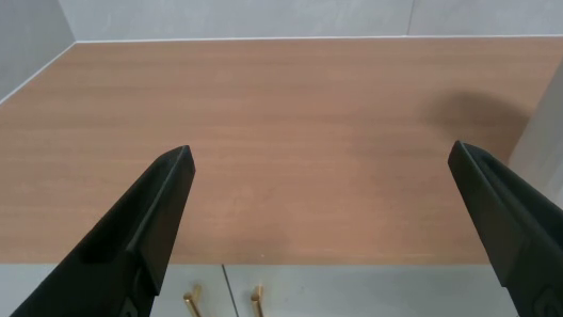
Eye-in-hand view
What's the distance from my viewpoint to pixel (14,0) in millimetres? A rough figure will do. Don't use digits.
Six hundred ninety millimetres

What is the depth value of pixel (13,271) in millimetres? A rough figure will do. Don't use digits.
Three hundred ninety-six millimetres

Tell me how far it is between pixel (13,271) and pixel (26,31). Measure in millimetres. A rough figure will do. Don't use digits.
Five hundred thirty-seven millimetres

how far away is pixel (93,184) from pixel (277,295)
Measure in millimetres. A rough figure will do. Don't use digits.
Two hundred eighty-five millimetres

